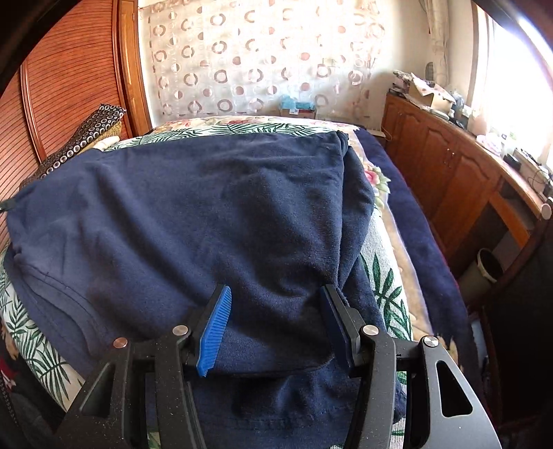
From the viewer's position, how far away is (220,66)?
1463 millimetres

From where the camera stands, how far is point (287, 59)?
55.71 inches

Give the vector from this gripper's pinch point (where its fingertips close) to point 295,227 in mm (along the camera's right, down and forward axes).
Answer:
(12, -42, 17)

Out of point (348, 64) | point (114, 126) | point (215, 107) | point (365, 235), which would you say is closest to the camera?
point (365, 235)

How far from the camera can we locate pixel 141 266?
0.14 meters

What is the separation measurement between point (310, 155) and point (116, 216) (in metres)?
0.21

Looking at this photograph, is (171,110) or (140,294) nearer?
(140,294)

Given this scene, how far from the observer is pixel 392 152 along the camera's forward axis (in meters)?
1.60

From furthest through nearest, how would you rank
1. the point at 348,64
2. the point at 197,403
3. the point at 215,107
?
1. the point at 215,107
2. the point at 348,64
3. the point at 197,403

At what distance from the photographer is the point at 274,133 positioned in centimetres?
27.2

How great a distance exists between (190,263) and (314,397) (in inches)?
4.53

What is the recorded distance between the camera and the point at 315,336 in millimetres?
100

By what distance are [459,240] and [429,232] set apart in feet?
1.84

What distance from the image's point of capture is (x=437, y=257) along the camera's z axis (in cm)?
46.9

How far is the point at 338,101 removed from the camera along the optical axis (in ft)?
5.36

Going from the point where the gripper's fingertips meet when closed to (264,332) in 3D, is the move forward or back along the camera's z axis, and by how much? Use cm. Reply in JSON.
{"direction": "back", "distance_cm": 2.2}

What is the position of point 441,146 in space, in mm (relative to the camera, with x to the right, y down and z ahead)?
(990, -535, 922)

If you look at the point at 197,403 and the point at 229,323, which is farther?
the point at 229,323

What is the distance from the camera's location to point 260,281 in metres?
0.13

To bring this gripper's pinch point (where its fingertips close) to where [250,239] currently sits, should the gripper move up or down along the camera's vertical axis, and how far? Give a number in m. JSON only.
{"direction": "up", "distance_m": 0.034}

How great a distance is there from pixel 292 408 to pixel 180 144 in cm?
34.9

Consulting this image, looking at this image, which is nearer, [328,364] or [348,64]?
[328,364]

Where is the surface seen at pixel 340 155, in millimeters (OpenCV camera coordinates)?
(69, -87, 215)

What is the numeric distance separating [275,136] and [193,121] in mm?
1280

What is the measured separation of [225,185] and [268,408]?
0.590ft

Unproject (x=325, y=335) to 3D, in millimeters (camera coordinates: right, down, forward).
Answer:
(25, 51, 99)

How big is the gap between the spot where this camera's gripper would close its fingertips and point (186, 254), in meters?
0.07
